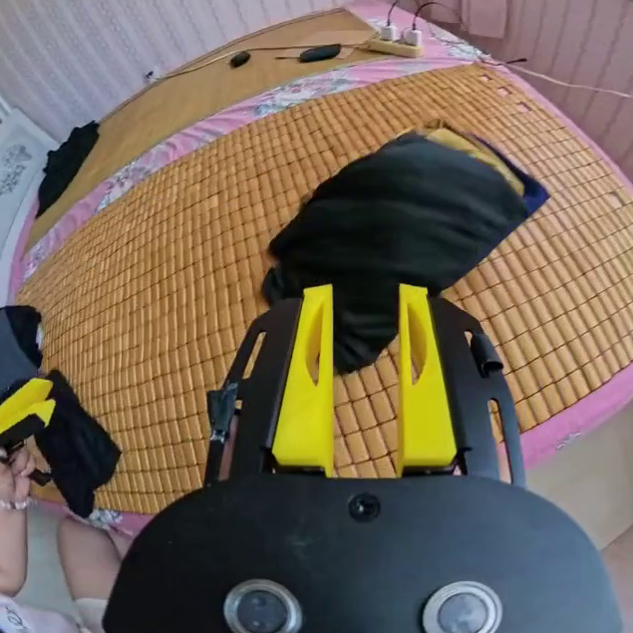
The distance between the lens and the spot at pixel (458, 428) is 6.2 centimetres.
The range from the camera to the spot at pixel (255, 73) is 72.9 centimetres.
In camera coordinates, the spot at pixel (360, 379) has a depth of 35.3 centimetres.
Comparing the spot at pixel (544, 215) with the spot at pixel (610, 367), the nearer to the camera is the spot at pixel (610, 367).
